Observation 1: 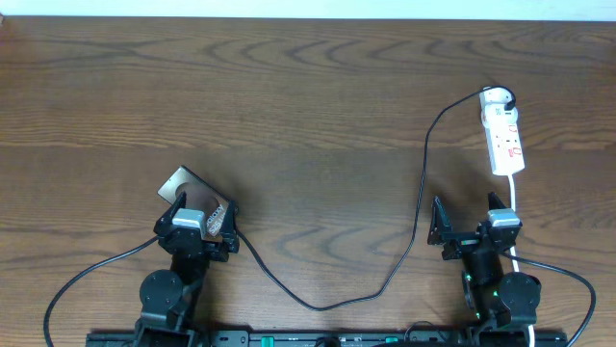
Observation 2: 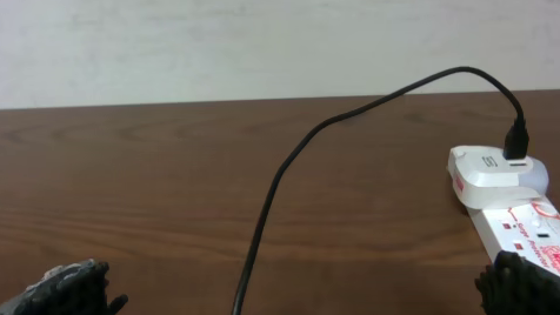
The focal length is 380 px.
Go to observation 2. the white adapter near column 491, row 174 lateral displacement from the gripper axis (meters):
right by 0.17
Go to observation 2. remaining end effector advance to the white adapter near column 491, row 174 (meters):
0.21
